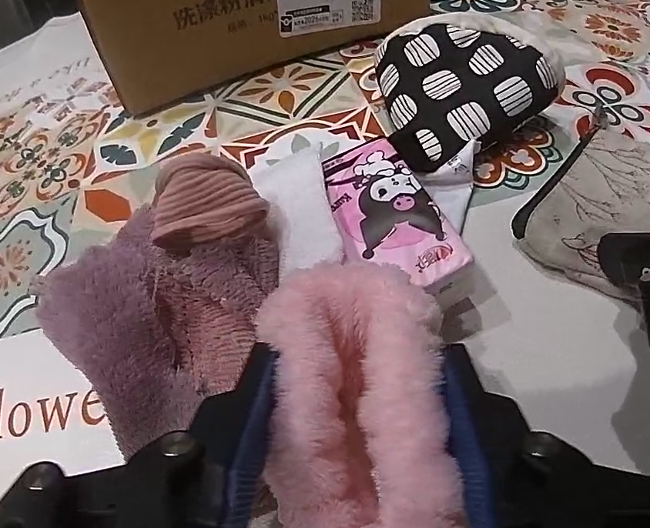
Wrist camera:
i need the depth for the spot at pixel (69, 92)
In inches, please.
14.0 in
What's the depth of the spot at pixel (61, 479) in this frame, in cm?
6.9 cm
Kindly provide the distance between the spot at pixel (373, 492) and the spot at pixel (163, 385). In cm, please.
7.6 cm
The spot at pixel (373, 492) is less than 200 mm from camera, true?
Yep
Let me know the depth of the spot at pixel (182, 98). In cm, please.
29.9 cm
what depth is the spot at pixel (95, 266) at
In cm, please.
14.0 cm
